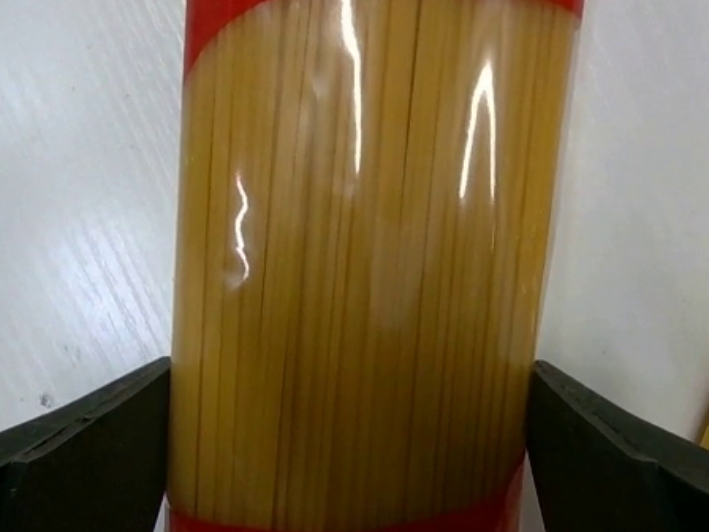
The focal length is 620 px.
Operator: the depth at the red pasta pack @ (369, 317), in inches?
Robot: 4.4 in.
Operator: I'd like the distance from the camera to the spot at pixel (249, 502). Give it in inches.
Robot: 4.6 in.
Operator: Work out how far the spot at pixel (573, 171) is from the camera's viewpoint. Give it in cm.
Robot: 14.4 cm.
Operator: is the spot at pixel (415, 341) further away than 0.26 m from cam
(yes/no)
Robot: No.
